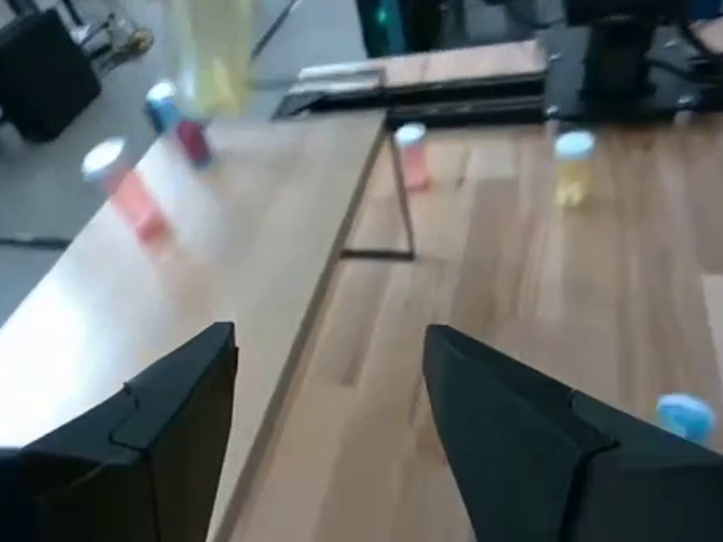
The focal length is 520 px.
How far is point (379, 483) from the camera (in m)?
0.332
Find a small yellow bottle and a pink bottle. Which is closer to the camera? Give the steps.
Small yellow bottle: at (573, 144), depth: about 40.7 cm
Pink bottle: at (109, 166), depth: about 30.3 cm
Comparison: 30.3 < 40.7
Closer to the camera: pink bottle
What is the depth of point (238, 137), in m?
0.396
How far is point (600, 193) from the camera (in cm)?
44.1
